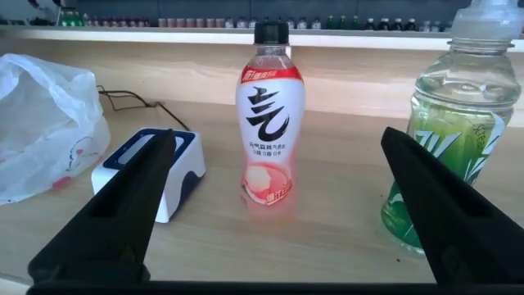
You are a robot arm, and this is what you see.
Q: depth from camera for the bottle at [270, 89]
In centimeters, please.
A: 21.8 centimeters
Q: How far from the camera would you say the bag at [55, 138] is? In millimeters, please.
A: 376 millimeters
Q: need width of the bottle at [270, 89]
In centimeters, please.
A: 5.6 centimeters
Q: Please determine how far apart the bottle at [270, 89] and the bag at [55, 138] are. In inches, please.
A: 13.4 inches
